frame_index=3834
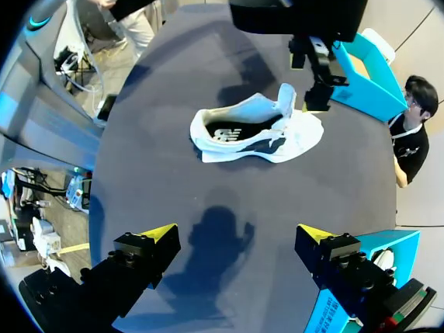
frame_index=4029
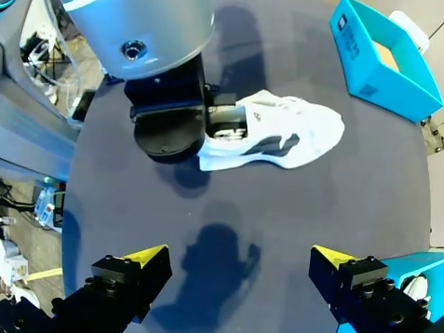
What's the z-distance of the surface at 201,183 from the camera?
13.7 in
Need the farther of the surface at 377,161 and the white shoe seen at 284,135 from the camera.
the surface at 377,161
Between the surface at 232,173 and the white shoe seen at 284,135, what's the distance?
4.6 in
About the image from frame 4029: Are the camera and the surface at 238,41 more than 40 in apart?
no
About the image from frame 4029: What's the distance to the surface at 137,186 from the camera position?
13.7 in
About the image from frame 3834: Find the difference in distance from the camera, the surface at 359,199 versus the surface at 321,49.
9.2 in
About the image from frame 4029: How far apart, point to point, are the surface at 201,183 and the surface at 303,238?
8.3 in
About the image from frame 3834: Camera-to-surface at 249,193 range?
13.4 in
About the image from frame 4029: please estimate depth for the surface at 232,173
13.9 in
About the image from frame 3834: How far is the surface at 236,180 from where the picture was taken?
13.6 in
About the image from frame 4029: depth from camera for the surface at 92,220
13.1 in
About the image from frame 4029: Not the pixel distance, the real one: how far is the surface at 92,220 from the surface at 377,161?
25.4 in
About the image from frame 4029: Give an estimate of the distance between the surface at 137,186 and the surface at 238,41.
16.8 in
